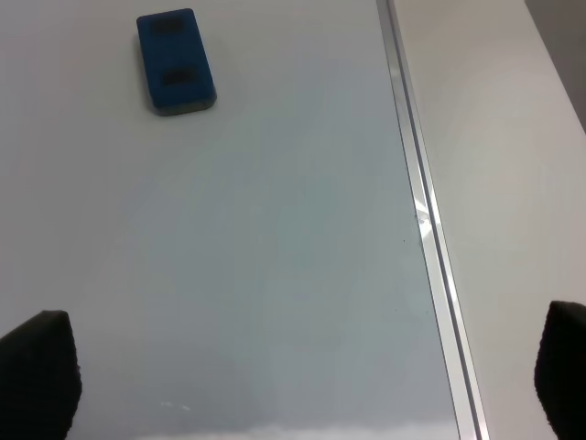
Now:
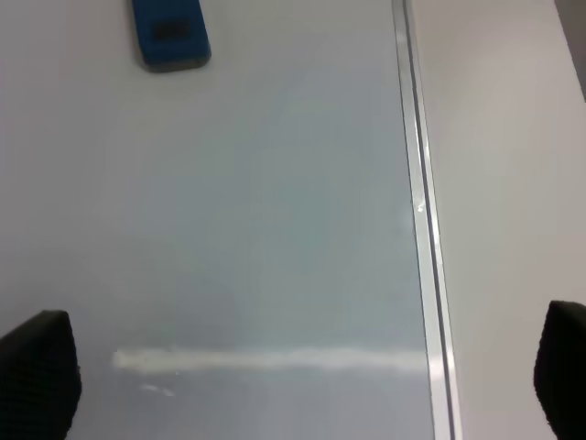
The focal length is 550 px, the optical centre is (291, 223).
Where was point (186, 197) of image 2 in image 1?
[198, 224]
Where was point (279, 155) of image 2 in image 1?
[285, 181]
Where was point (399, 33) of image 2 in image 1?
[391, 67]
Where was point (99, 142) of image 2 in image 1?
[114, 181]
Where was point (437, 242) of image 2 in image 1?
[444, 252]
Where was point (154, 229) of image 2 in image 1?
[169, 255]
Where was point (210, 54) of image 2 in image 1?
[215, 96]
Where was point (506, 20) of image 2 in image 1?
[491, 50]
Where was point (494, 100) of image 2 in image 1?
[487, 119]
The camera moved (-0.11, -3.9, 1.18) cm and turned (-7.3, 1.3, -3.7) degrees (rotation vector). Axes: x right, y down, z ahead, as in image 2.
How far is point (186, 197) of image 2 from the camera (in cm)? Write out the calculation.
In image 1: (198, 224)
Lens distortion: small
Corrected for the turn = (198, 224) rotated by (7.3, -1.3, 3.7) degrees = (187, 147)
Parallax in y = 147 − 197 = -50 px
Pixels from centre = 147 − 223 = -76 px
Depth = (focal length × move down − pixels from centre × move ahead) / parallax = (550 × (-3.9) − (-76) × 1.18) / (-50) = (-2145 − (-89.68)) / (-50) = -2055.32 / (-50) = 41.1 cm
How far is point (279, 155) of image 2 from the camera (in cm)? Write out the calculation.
In image 1: (285, 181)
Lens distortion: small
Corrected for the turn = (285, 181) rotated by (7.3, -1.3, 3.7) degrees = (277, 109)
Parallax in y = 109 − 155 = -46 px
Pixels from centre = 109 − 223 = -114 px
Depth = (focal length × move down − pixels from centre × move ahead) / parallax = (550 × (-3.9) − (-114) × 1.18) / (-46) = (-2145 − (-134.52)) / (-46) = -2010.48 / (-46) = 43.7 cm
